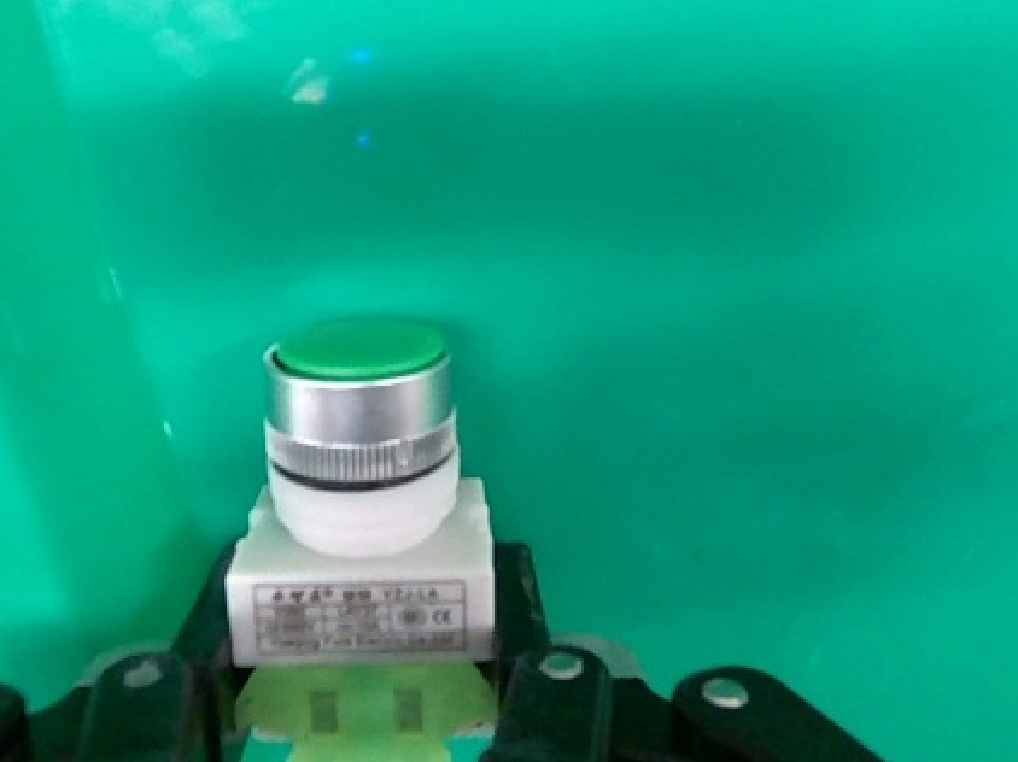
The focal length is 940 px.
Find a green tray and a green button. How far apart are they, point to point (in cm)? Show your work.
Green tray: at (715, 56), depth ≈ 14.0 cm
Green button: at (346, 348), depth ≈ 13.6 cm
Gap in the image plane ≈ 7.0 cm
Depth gap = 14.0 - 13.6 = 0.4 cm
Straight-line distance = √(gap in the image plane² + depth gap²) = √(7.0² + 0.4²) = 7.0 cm
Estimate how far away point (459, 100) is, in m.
0.140
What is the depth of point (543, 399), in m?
0.155
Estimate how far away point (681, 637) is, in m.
0.169
